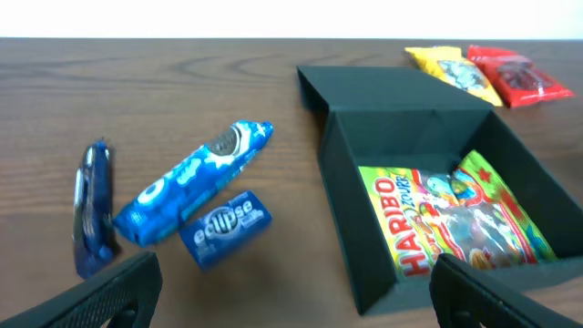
Operator: the thin blue packet near (162, 208) how wide
Use a full sentence.
Robot: Edge to edge, the thin blue packet near (162, 208) spans 4.6 cm.
